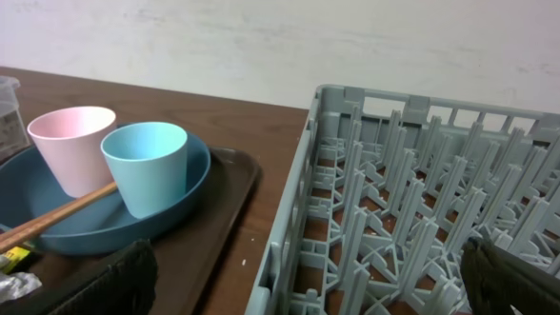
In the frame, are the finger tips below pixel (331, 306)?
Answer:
No.
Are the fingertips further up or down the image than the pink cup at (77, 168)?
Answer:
In the image, the fingertips appear further down.
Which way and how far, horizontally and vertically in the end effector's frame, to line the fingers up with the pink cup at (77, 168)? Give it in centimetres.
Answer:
The alignment correction needed for the pink cup at (77, 168) in gripper coordinates is 22.7 centimetres left and 7.1 centimetres down.
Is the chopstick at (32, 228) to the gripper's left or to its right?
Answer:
Left, as far as I can tell.
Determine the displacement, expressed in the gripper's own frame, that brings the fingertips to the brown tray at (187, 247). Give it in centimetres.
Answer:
Move 11.3 centimetres left, 13.9 centimetres down and 16.3 centimetres forward.
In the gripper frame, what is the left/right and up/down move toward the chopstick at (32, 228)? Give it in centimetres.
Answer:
The alignment correction needed for the chopstick at (32, 228) in the gripper's own frame is 20.4 centimetres left and 7.7 centimetres down.
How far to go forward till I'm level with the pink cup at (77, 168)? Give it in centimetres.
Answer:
Around 20.0 centimetres forward.
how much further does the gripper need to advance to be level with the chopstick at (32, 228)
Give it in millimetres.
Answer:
Roughly 113 millimetres.
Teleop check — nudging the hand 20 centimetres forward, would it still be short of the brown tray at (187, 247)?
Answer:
no
